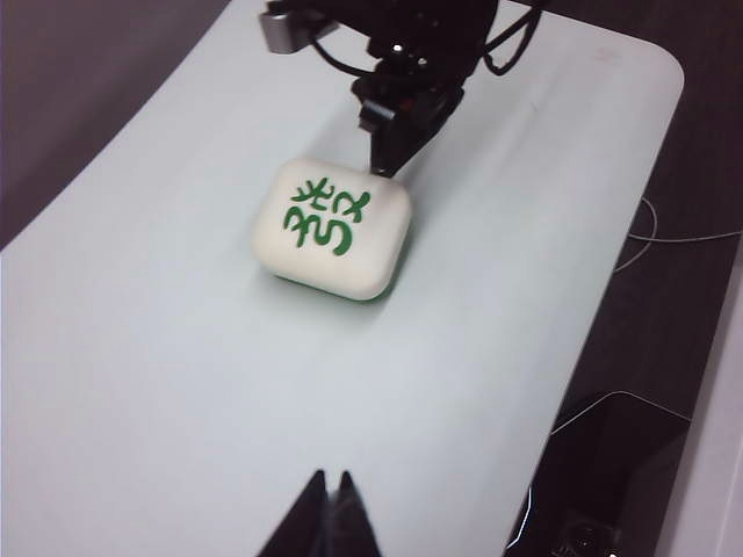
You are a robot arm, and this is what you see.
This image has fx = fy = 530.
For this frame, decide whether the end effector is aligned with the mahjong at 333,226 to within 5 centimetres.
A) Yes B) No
B
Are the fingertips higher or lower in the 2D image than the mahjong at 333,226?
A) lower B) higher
A
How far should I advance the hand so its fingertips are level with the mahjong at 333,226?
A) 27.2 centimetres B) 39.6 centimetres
A
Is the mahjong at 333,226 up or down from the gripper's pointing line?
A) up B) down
B
